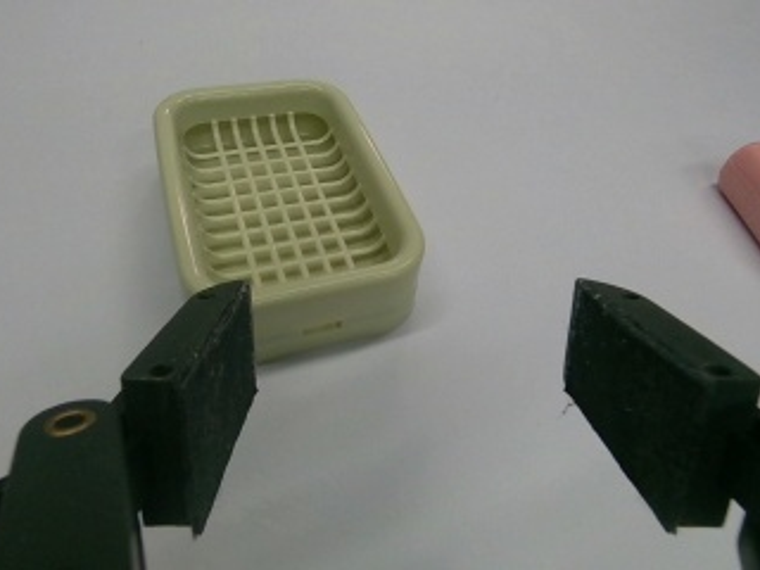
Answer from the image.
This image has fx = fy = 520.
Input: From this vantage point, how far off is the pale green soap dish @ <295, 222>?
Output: 0.213 m
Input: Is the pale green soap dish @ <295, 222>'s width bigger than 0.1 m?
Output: no
